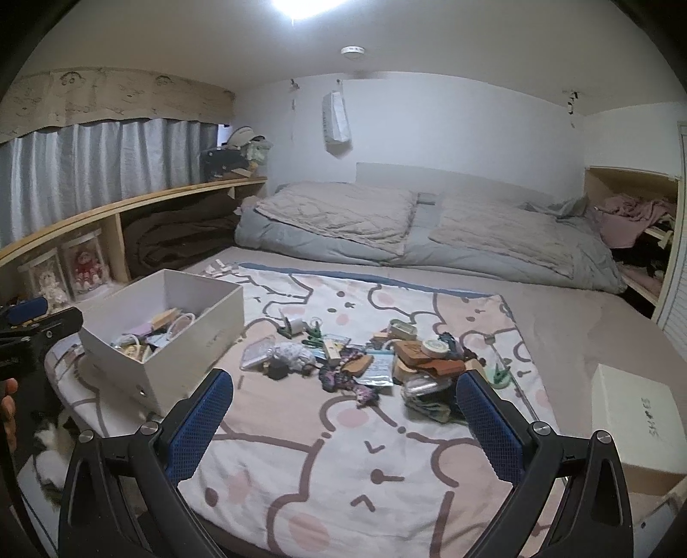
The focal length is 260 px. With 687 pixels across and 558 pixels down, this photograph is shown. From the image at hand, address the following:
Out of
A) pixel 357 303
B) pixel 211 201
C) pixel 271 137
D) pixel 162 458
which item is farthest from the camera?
pixel 271 137

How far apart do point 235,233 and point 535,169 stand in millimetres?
1611

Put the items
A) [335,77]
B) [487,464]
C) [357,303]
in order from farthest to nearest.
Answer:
[335,77] > [357,303] > [487,464]

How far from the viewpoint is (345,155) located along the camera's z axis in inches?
51.84

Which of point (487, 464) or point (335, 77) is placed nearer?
point (487, 464)

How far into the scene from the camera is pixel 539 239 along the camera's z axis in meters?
0.906

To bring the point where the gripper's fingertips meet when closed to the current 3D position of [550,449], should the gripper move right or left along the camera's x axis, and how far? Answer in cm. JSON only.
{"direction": "right", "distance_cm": 5.7}

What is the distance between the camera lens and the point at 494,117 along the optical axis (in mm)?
1018

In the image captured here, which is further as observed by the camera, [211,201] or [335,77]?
[335,77]

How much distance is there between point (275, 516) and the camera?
0.210 meters

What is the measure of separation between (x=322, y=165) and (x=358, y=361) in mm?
1258

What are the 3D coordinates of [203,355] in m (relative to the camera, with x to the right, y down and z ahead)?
(-0.256, 0.106, 0.420)

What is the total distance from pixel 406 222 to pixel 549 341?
0.764 metres

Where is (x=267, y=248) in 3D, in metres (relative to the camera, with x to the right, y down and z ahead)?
(-0.345, -0.209, 1.120)

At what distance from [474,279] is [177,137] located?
5.183 ft

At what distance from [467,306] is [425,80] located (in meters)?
1.226

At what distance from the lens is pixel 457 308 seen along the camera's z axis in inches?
27.11

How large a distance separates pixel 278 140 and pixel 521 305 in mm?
1501

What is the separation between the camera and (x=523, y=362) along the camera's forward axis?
1.464ft

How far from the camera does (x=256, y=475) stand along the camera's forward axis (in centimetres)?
25.8

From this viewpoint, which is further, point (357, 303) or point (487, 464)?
point (357, 303)

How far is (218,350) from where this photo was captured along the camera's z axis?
473mm

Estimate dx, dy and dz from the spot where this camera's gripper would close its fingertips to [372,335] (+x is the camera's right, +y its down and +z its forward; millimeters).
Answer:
(58, 49, 449)

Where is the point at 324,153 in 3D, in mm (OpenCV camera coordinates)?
(-120, -802, 1336)

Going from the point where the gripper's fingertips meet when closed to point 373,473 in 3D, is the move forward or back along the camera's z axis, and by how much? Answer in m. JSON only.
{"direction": "forward", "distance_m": 0.147}

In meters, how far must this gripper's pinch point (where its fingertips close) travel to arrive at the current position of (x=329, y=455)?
0.243

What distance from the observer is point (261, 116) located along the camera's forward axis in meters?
1.299
